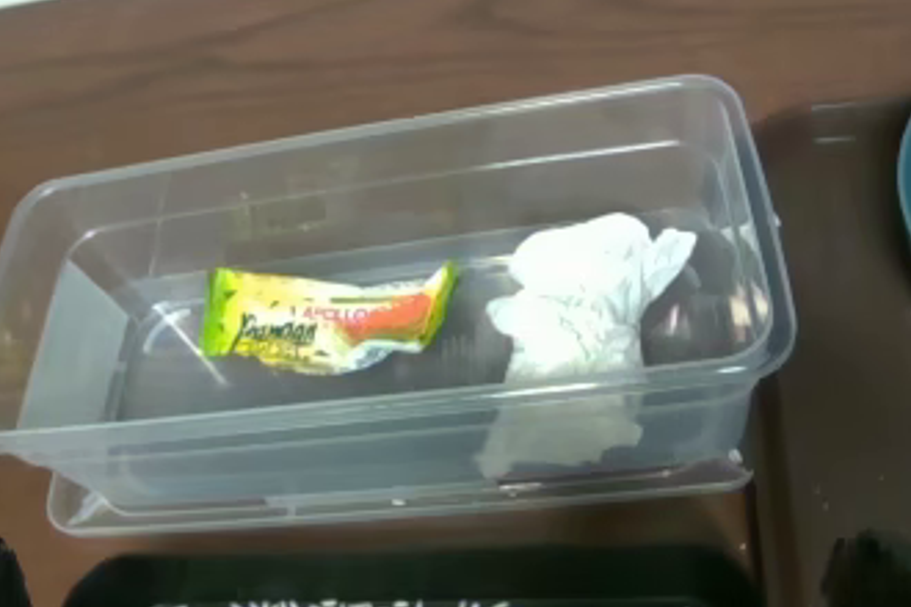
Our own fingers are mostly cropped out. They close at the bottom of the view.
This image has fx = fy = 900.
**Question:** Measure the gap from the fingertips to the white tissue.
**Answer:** 0.307 m

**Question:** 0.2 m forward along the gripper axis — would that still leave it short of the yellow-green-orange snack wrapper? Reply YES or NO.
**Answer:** YES

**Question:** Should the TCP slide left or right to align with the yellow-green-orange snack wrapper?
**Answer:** left

